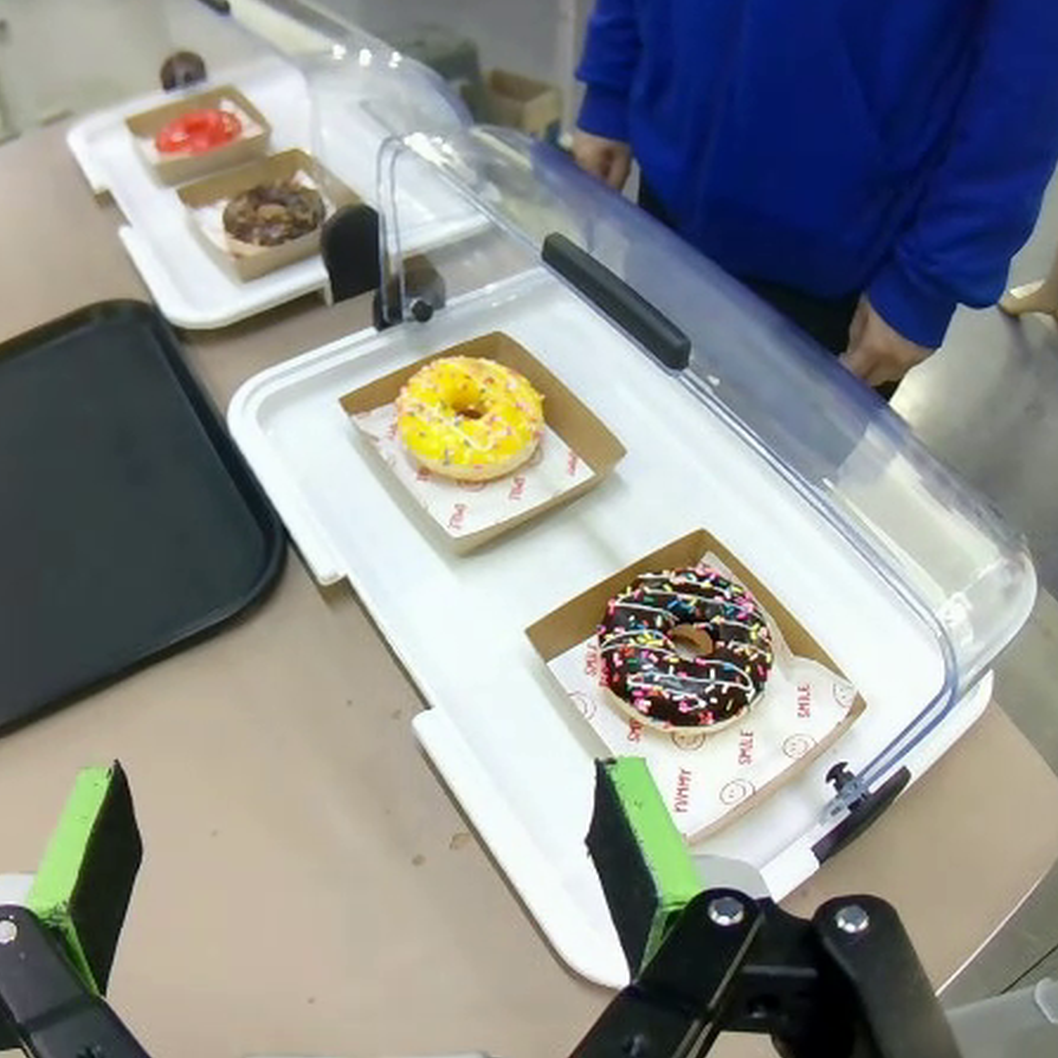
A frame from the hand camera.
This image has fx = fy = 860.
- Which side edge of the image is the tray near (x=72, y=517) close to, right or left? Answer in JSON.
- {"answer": "left"}
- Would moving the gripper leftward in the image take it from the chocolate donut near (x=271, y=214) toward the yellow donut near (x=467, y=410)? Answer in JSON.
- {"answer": "no"}
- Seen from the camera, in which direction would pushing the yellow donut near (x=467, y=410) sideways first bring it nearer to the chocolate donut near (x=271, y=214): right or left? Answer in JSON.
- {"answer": "left"}
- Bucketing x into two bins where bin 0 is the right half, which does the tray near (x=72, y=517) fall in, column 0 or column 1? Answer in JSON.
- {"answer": "column 1"}
